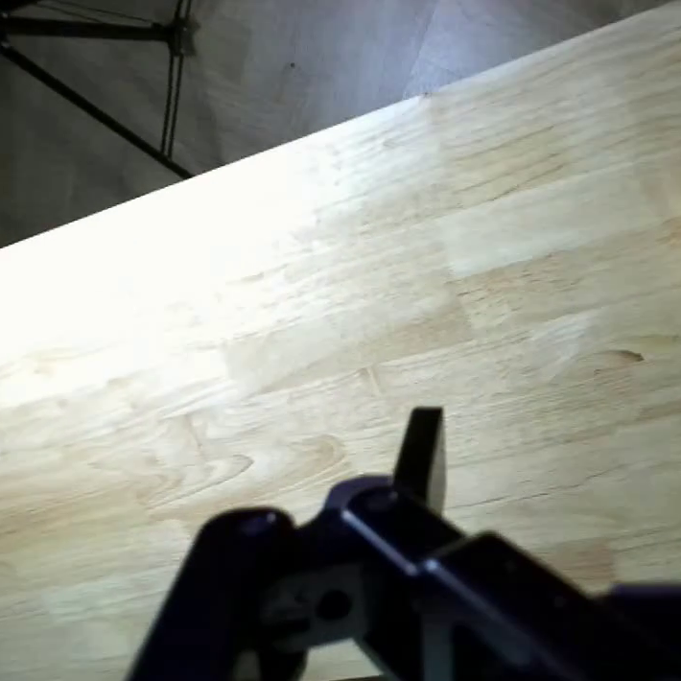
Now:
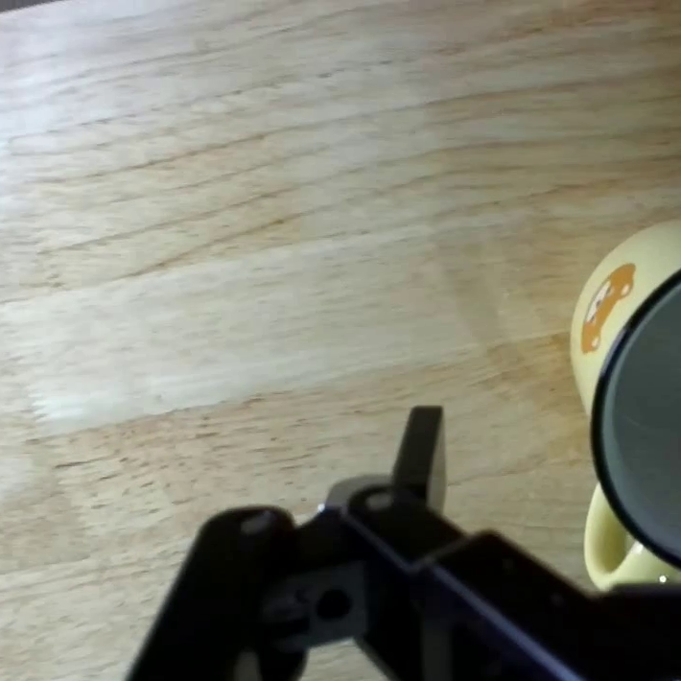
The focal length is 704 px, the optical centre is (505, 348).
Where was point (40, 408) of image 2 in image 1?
[452, 266]
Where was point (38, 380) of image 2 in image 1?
[451, 253]
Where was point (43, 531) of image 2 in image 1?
[452, 327]
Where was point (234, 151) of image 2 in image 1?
[538, 136]
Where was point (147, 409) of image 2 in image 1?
[499, 264]
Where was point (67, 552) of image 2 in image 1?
[462, 338]
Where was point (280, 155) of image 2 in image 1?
[559, 135]
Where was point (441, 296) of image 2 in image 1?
[638, 196]
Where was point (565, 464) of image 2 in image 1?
out of view
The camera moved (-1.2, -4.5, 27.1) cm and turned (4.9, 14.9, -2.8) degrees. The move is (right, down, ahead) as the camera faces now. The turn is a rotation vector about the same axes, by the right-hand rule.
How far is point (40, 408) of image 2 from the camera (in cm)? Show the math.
Same point in image 1: (452, 266)
Lens distortion: small
Without the rotation = (452, 266) rotated by (-4.9, -14.9, 2.8) degrees = (264, 317)
Parallax in x = 264 - 40 = 224 px
Pixels from centre = 264 - 505 = -241 px
Depth = (focal length × move right - pixels from centre × move ahead) / parallax = (704 × (-1.2) - (-241) × 27.1) / 224 = (-844.8 - (-6531.1)) / 224 = 5686.3 / 224 = 25.4 cm
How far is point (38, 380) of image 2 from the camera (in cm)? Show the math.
Same point in image 1: (451, 253)
Lens distortion: small
Without the rotation = (451, 253) rotated by (-4.9, -14.9, 2.8) degrees = (263, 303)
Parallax in x = 263 - 38 = 225 px
Pixels from centre = 263 - 505 = -242 px
Depth = (focal length × move right - pixels from centre × move ahead) / parallax = (704 × (-1.2) - (-242) × 27.1) / 225 = (-844.8 - (-6558.2)) / 225 = 5713.4 / 225 = 25.4 cm
